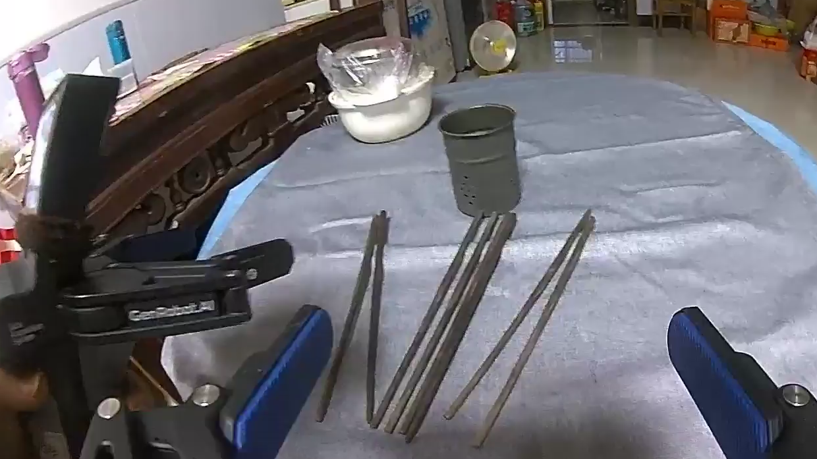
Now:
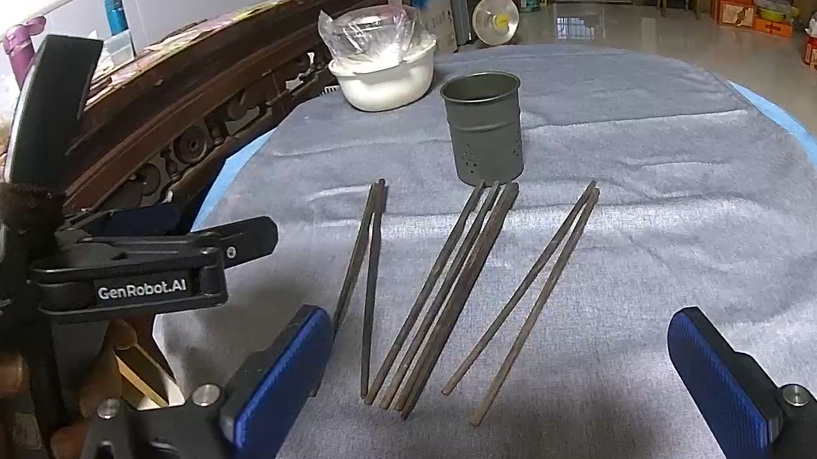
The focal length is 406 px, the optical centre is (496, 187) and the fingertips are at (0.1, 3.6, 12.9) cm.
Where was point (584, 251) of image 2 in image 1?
[581, 278]
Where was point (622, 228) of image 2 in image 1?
[617, 254]
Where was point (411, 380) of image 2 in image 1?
[415, 405]
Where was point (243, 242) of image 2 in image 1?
[263, 263]
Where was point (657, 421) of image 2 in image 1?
[655, 439]
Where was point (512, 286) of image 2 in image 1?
[511, 313]
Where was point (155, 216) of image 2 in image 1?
[172, 243]
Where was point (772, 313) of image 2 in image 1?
[766, 330]
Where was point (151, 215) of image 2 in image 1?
[168, 241]
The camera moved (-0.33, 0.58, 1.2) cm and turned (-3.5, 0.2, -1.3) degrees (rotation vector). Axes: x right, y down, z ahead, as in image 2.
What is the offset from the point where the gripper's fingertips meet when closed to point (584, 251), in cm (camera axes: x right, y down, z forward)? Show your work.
In image 1: (581, 278)
Lens distortion: small
With the camera's turn undone = (581, 278) rotated by (3.5, -0.2, 1.3) degrees = (577, 254)
Disparity in x = 577 - 584 = -7 px, too small to triangulate
Depth by eye ≈ 34.5 cm
Right of the camera ≈ 7.7 cm
Down from the camera ≈ 5.5 cm
From the fingertips = (right, down, depth) - fingertips = (7.7, 5.5, 34.5) - (0.1, 3.6, 12.9) = (7.6, 1.9, 21.6) cm
Would closing now pinch that exact spot? no
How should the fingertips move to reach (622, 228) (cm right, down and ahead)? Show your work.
In image 1: (617, 254)
Lens distortion: small
With the camera's turn undone = (617, 254) rotated by (3.5, -0.2, 1.3) degrees = (613, 231)
Disparity in x = 613 - 622 = -9 px, too small to triangulate
Depth by eye ≈ 36.2 cm
Right of the camera ≈ 11.6 cm
Down from the camera ≈ 3.7 cm
From the fingertips = (right, down, depth) - fingertips = (11.6, 3.7, 36.2) - (0.1, 3.6, 12.9) = (11.5, 0.1, 23.3) cm
Would closing now pinch that exact spot? no
